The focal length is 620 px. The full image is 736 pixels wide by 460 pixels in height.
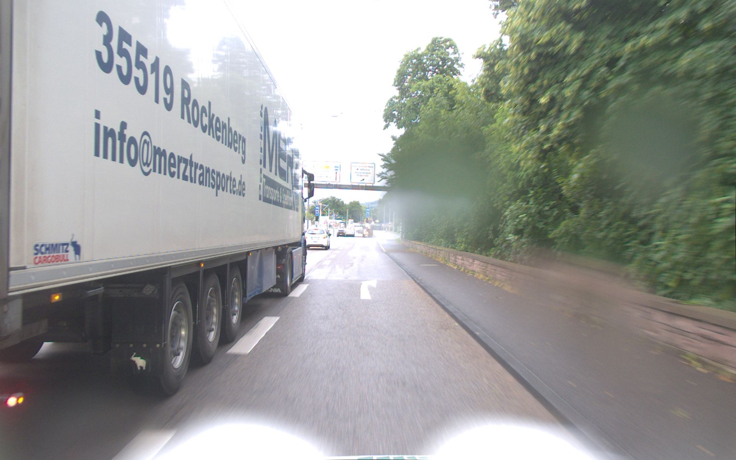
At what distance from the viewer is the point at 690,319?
22.9ft

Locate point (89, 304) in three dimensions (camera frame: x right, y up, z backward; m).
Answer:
(-1.95, -0.51, -4.25)

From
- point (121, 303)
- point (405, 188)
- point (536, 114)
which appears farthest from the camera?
point (405, 188)

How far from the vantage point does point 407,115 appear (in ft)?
123

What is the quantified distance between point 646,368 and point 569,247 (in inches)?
347

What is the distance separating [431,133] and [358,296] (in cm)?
1429

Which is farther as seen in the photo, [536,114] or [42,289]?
[536,114]

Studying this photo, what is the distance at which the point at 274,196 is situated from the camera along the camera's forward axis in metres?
10.9

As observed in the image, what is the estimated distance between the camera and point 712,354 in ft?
21.5

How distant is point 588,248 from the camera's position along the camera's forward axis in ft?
40.0

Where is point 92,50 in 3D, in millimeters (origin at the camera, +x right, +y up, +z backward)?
(-1610, 959, -3537)

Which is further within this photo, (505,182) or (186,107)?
(505,182)

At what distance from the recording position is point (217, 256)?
6603 mm

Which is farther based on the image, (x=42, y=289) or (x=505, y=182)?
(x=505, y=182)

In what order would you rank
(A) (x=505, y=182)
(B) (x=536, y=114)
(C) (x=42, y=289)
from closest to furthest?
(C) (x=42, y=289), (B) (x=536, y=114), (A) (x=505, y=182)

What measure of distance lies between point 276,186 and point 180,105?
5.98 meters

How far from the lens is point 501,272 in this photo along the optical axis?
53.5 feet

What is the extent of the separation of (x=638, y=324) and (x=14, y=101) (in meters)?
7.76

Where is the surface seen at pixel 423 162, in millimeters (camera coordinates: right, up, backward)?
(2171, 2660, -27252)

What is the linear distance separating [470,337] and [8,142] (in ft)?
23.2

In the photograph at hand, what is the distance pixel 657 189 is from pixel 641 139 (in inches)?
31.7

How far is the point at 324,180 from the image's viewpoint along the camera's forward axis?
6693cm

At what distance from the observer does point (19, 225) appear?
2.80m
